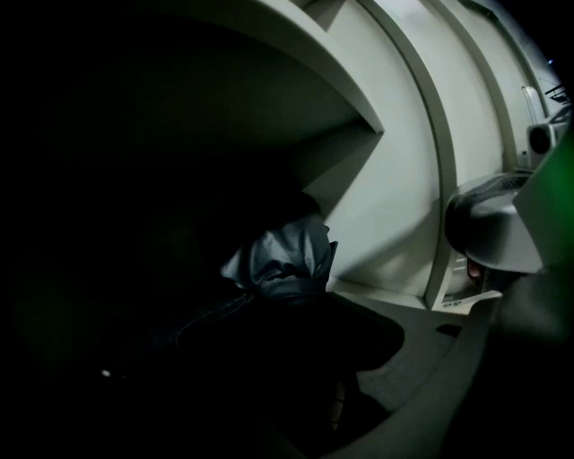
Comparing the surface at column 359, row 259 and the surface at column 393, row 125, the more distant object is the surface at column 359, row 259.
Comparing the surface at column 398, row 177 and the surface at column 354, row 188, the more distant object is the surface at column 354, row 188.
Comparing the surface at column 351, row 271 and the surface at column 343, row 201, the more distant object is the surface at column 351, row 271.
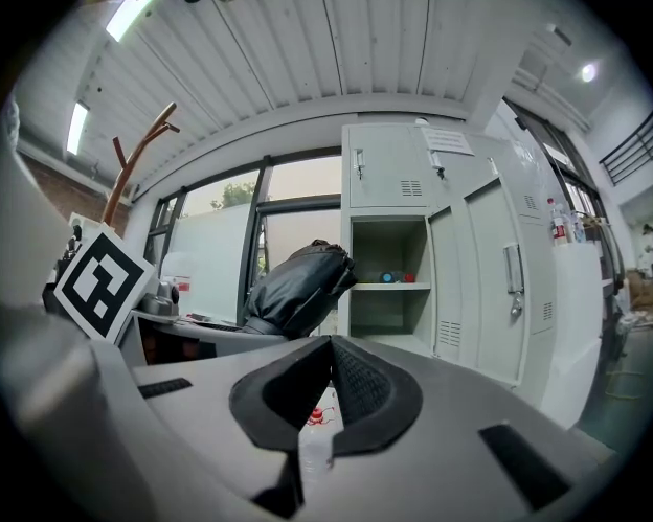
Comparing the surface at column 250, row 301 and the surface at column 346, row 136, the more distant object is the surface at column 346, row 136.
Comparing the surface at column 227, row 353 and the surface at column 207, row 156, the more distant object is the surface at column 207, row 156.
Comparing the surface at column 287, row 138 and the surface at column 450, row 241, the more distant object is the surface at column 287, row 138.
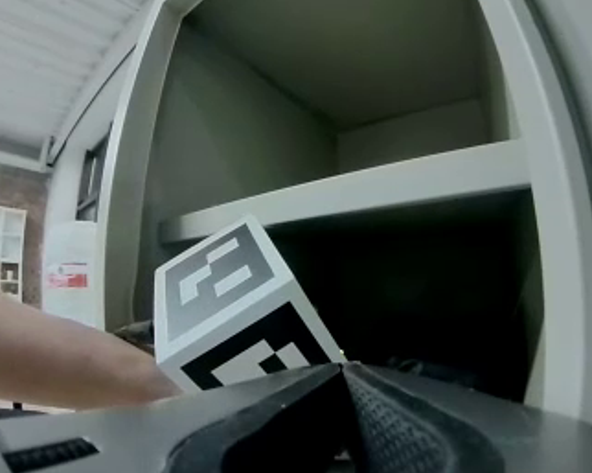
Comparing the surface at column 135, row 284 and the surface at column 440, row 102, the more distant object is the surface at column 440, row 102.
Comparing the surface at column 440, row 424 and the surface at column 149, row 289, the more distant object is the surface at column 149, row 289.
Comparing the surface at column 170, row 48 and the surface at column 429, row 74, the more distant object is the surface at column 429, row 74.
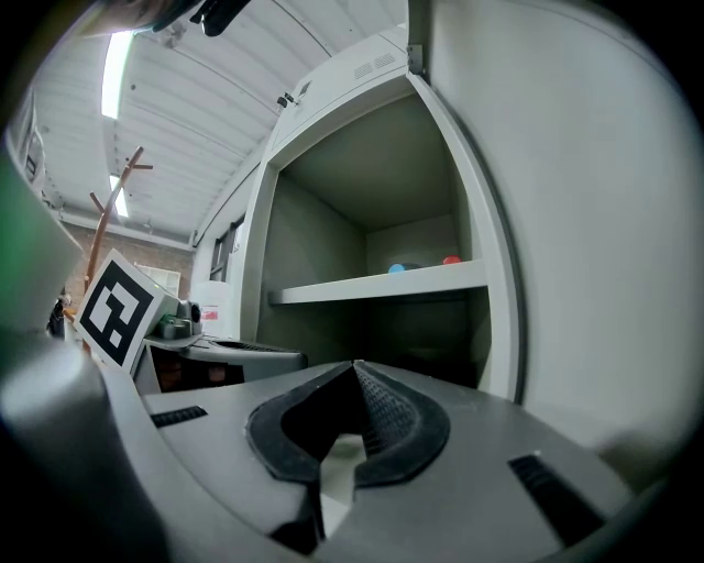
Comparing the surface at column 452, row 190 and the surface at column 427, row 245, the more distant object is the surface at column 427, row 245.
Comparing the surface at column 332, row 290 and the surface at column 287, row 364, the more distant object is the surface at column 332, row 290.
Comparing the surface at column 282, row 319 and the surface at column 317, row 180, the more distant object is the surface at column 317, row 180.
